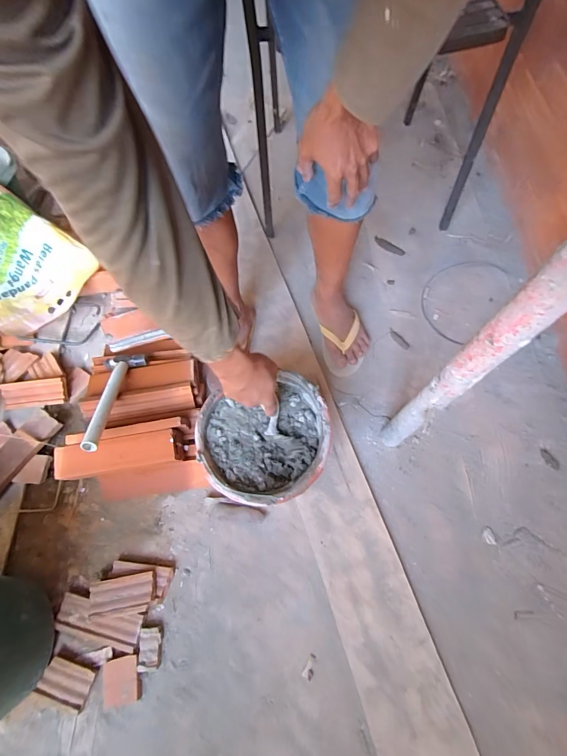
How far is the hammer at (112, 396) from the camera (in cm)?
72.3
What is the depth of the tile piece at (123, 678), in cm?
63.0
